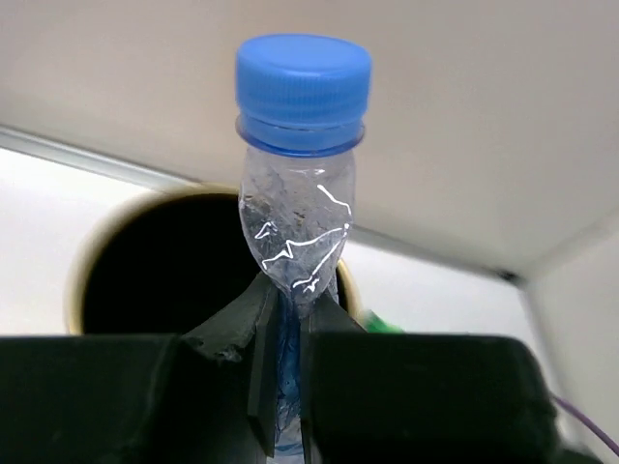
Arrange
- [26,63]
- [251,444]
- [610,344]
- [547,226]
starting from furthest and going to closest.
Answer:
[547,226]
[610,344]
[26,63]
[251,444]

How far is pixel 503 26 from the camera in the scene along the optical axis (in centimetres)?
46.3

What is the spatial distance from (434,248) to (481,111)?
0.343m

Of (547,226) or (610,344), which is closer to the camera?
(610,344)

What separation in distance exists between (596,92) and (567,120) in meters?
0.048

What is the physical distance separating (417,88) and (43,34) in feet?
1.674

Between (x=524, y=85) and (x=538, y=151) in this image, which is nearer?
(x=524, y=85)

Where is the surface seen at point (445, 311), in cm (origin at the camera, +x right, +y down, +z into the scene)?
(26.5, 14.9, 73.9)

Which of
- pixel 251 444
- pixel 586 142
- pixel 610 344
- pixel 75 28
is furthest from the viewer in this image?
pixel 610 344

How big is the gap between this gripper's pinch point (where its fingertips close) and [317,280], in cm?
2.5

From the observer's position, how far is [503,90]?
0.529 m

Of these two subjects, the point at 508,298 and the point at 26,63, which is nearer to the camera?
the point at 26,63

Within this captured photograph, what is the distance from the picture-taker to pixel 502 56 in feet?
1.614

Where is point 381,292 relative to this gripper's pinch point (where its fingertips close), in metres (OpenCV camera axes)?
(0.139, 0.089, 0.555)

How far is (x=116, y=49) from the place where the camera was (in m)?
0.510

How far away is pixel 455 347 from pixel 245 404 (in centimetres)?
4.4

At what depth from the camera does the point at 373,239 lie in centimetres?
78.0

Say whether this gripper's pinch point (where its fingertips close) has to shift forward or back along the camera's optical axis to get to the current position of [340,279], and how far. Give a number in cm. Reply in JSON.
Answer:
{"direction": "forward", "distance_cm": 18.1}

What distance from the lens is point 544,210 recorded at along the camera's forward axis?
28.22 inches

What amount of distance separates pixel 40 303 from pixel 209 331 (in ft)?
1.663

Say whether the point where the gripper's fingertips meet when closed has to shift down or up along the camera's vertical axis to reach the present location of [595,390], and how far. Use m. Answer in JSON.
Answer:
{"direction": "down", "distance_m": 0.255}

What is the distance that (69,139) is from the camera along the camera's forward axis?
634mm

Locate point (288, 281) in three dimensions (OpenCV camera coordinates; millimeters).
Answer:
(-7, 16, 128)

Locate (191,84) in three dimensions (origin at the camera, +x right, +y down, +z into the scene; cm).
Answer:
(-17.0, -21.8, 54.6)

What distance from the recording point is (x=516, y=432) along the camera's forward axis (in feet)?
0.097

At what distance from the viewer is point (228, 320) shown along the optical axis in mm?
91

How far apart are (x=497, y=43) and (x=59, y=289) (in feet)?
2.133
